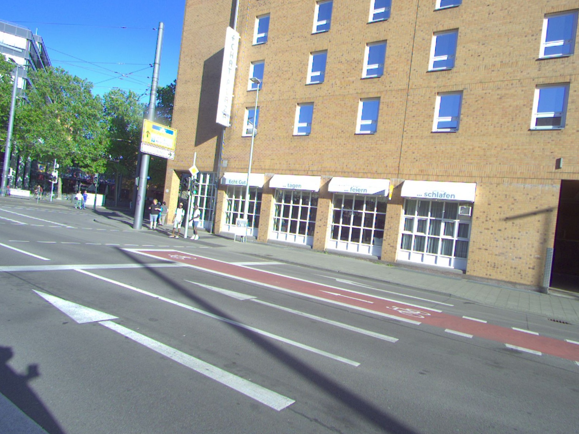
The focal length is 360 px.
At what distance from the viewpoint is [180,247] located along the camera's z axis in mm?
15345

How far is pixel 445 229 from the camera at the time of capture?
633 inches

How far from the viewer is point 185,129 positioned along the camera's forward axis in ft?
86.0

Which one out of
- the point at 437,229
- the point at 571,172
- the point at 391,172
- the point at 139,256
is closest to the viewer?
the point at 139,256

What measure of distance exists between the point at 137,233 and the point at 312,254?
9778 millimetres

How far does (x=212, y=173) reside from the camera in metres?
24.7

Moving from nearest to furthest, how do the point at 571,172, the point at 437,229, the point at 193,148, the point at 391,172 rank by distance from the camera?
the point at 571,172, the point at 437,229, the point at 391,172, the point at 193,148

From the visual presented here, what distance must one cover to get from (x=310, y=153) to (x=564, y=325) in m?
14.1

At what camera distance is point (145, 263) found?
9996 mm

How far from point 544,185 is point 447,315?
9.16 meters

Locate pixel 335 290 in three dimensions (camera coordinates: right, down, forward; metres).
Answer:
(1.24, 1.88, 9.58)

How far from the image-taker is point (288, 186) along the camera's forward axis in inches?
796

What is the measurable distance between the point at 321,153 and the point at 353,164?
2.03 metres

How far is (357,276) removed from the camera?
1293 cm

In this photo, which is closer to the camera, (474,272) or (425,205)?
(474,272)

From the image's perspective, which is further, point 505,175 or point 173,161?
point 173,161

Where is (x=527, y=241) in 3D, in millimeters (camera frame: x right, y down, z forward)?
(9472, 945, 13924)

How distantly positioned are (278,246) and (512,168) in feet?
38.9

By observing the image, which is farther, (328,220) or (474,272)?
(328,220)

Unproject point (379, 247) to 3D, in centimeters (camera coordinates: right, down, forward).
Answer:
(445, 145, 1762)

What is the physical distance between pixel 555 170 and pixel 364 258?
8631 millimetres

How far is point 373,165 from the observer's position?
17869 millimetres

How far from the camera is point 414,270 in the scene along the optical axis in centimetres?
1633
